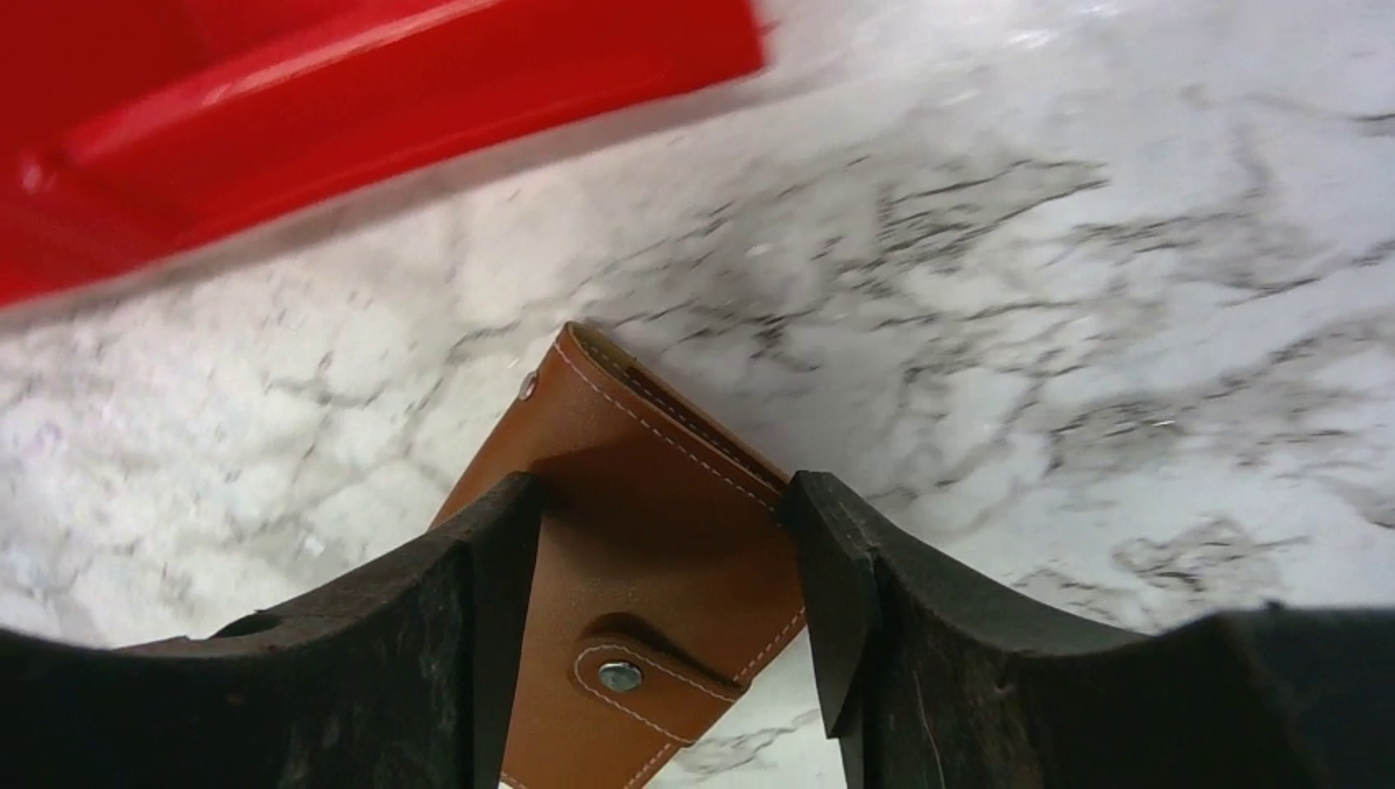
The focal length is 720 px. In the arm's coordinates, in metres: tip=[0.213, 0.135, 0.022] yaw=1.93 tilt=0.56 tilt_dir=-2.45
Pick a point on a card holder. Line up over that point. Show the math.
Card holder: pixel (634, 493)
Going straight down, the gripper lands at: (670, 487)
Error right in the picture ≈ -0.006 m
Error up in the picture ≈ 0.001 m
Picture right, in the arm's axes = (cos(yaw), sin(yaw)) = (cos(1.93), sin(1.93)) = (-0.352, 0.936)
Picture up, in the arm's axes = (-sin(yaw), cos(yaw)) = (-0.936, -0.352)
Move = error right × picture right + error up × picture up = -0.006 × (-0.352, 0.936) + 0.001 × (-0.936, -0.352) = (0.001, -0.006) m
Goal = tip + move = (0.213, 0.135) + (0.001, -0.006) = (0.214, 0.129) m
Distance to move = √(0.001² + (-0.006)²) = 0.006 m
Lined up before the move (within 0.02 m)? 0.006 < 0.02, so yes
